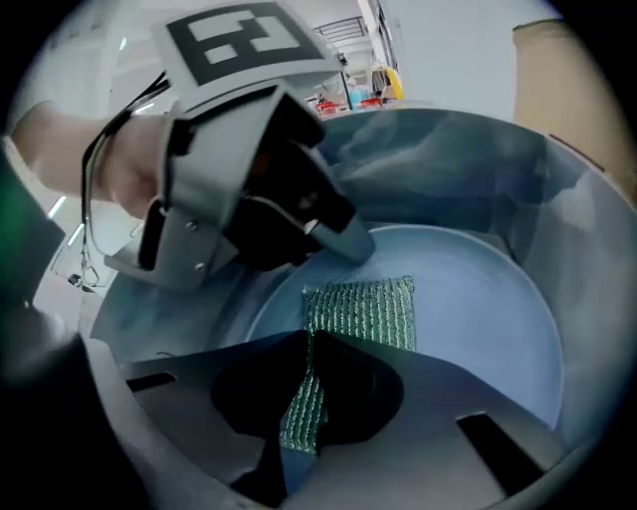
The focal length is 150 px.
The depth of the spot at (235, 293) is 0.165 m.
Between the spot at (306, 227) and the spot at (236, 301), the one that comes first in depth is the spot at (306, 227).
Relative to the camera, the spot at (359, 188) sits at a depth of 0.147 m.
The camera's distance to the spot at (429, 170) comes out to 0.107 m.
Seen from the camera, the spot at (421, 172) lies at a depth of 0.111 m.
